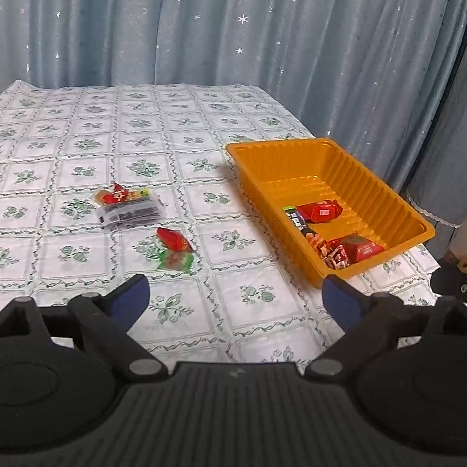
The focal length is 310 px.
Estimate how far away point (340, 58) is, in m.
0.970
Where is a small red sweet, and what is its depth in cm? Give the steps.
Location: (174, 241)
Edge pixels: (158, 236), (190, 245)
Apparent span = √((190 − 158)² + (245 − 236)²) = 33 px
Physical span ≈ 4.1 cm
Depth = focal length × physical span / apparent span = 310 × 4.1 / 33 = 38.5 cm
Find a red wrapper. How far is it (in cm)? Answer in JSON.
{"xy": [321, 211], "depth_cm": 44.0}
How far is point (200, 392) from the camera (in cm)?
5.3
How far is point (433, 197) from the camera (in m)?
1.227
